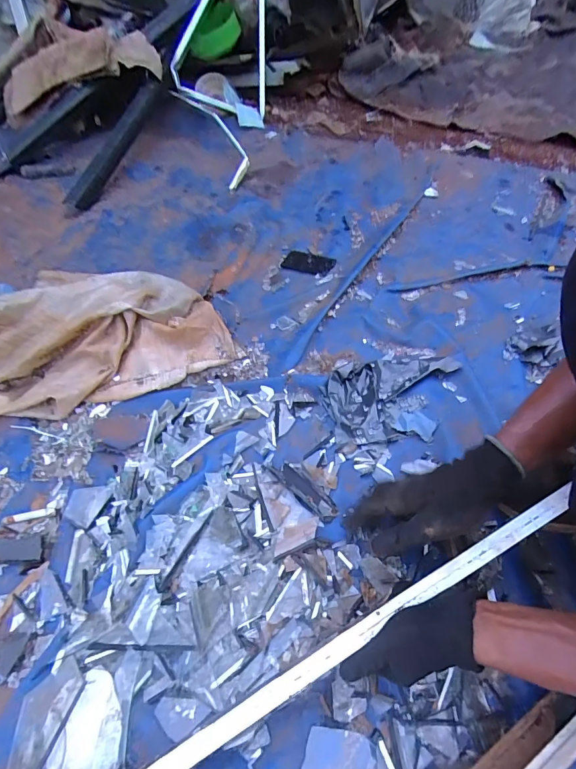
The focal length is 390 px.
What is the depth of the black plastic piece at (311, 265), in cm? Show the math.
Endpoints: (284, 257), (333, 268)
Real size ≈ 9.9 cm
Size in the image = √((333 - 284)² + (268 - 257)²) = 50 px
Distance = focal length × real size / size in the image = 390 × 9.9 / 50 = 77.2 cm
